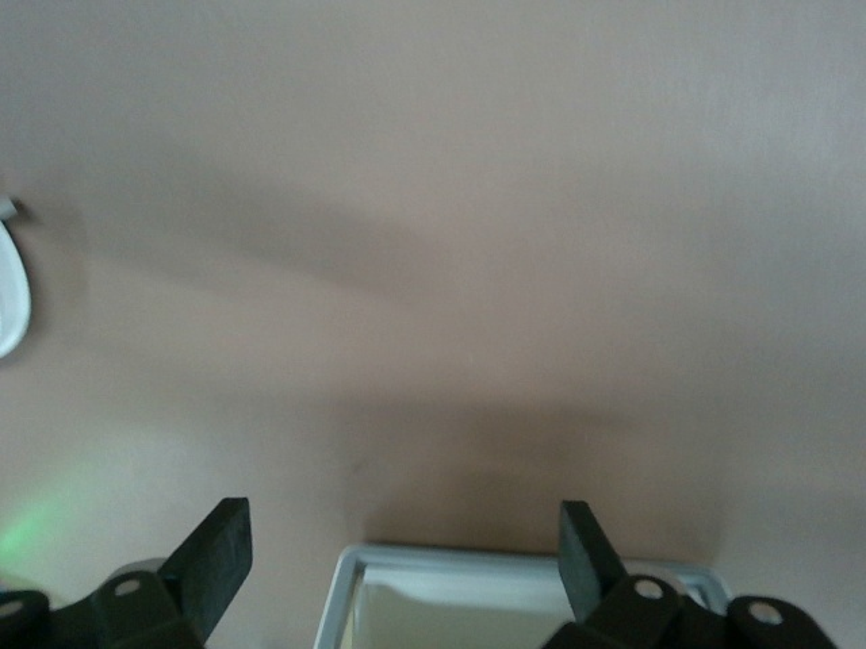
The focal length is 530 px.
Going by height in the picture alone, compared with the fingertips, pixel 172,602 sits lower.
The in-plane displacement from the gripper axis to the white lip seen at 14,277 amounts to 25.2 centimetres left and 8.1 centimetres up.
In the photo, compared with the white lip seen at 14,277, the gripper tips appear lower.
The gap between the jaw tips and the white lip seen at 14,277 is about 31.2 centimetres.
